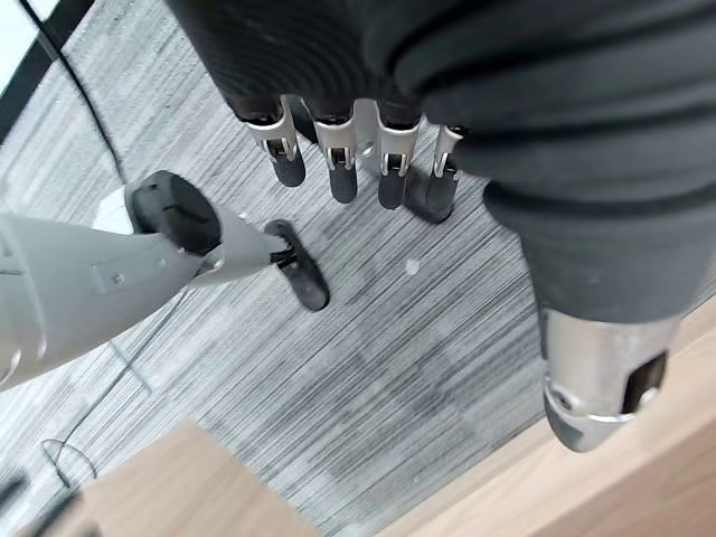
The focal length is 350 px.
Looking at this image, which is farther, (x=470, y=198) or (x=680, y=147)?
(x=470, y=198)

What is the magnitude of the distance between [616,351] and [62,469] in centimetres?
111.6

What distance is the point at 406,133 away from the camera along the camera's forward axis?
0.483ft

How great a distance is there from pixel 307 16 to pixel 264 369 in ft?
2.19

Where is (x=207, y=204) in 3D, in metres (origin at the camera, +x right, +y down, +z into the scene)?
(-0.146, -0.078, 0.325)

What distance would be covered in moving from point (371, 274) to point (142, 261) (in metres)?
0.40

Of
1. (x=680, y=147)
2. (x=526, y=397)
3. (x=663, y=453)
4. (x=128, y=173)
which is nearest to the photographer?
(x=680, y=147)

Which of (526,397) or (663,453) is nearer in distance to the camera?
(663,453)

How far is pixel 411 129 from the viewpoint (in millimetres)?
146

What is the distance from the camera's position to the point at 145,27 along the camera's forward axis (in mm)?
652

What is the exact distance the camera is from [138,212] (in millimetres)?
286

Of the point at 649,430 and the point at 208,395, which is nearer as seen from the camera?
the point at 649,430

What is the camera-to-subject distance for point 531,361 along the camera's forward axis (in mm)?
564

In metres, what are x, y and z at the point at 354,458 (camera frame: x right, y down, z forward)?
(-0.020, 0.313, 0.644)

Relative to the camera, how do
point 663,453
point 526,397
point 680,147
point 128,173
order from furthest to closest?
point 128,173, point 526,397, point 663,453, point 680,147

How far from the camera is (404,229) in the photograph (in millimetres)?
595

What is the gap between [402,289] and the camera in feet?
1.98

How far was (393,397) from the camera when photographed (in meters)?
0.62

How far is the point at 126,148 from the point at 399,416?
28.69 inches

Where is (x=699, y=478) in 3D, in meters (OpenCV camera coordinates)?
(0.436, 0.248, 0.450)

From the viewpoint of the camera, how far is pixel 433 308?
594 millimetres

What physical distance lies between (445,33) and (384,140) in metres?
0.12

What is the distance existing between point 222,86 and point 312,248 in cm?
56.6
